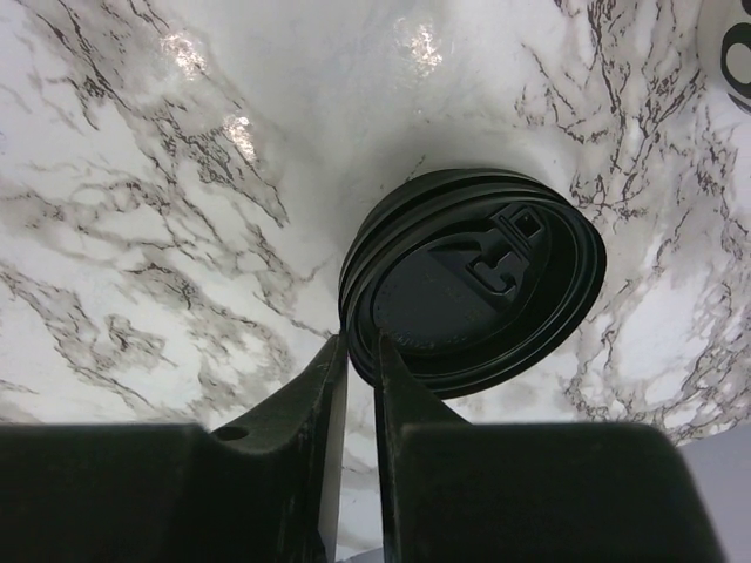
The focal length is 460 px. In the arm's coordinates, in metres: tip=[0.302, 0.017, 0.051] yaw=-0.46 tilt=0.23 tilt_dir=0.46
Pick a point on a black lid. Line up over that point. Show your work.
Black lid: pixel (473, 266)
Going straight down, the gripper lands at: (355, 317)
Gap right in the picture ≈ 0.046 m
Gap up in the picture ≈ 0.007 m
Picture right, in the arm's axes = (cos(yaw), sin(yaw)) = (cos(-0.46), sin(-0.46)) = (0.896, -0.444)
Picture up, in the arm's axes = (-sin(yaw), cos(yaw)) = (0.444, 0.896)
Move = gap right · picture right + gap up · picture up = 0.046 · (0.896, -0.444) + 0.007 · (0.444, 0.896) = (0.044, -0.014) m
New position = tip + move = (0.302, 0.017) + (0.044, -0.014) = (0.346, 0.003) m
Length of the move = √(0.044² + (-0.014)²) = 0.046 m
Lined up already (within 0.02 m)? 0.046 ≥ 0.02, so no
